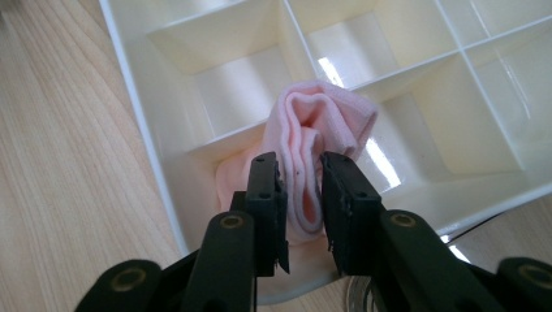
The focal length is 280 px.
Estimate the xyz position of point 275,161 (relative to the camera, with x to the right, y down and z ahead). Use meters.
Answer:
(0.000, 0.002, 0.088)

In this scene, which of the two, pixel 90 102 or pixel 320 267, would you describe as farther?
pixel 90 102

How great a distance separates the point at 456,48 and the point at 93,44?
0.20m

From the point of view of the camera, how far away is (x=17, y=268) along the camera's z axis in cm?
15.9

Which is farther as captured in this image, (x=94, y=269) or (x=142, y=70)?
(x=94, y=269)

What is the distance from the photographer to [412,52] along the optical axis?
0.507ft

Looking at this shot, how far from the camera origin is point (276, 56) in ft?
0.57

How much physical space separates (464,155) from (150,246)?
17.6 centimetres

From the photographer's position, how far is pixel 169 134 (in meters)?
0.11

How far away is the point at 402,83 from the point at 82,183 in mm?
187

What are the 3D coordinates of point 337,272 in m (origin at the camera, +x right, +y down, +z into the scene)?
(0.016, 0.031, 0.074)

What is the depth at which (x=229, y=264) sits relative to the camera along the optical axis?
54 mm

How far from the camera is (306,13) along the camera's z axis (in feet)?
0.51

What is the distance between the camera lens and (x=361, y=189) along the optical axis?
72 millimetres

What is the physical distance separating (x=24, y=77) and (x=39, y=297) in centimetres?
13.2

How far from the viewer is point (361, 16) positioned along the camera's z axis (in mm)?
175

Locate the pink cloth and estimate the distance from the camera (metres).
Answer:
[326, 117], 0.086 metres

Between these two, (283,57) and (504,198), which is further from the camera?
(283,57)
